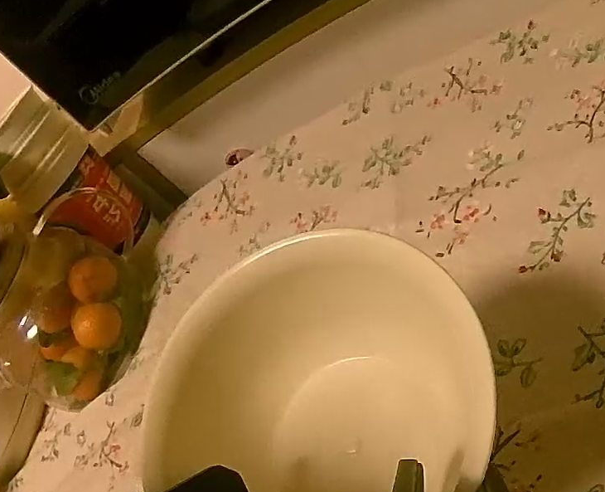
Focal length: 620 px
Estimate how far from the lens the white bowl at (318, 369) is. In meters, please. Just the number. 0.197
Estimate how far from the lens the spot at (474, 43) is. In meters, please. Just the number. 0.439
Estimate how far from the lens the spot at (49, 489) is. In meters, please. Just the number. 0.452
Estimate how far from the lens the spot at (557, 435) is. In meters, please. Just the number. 0.235
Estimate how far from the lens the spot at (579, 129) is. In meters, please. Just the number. 0.330
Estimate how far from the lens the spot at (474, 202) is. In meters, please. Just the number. 0.340
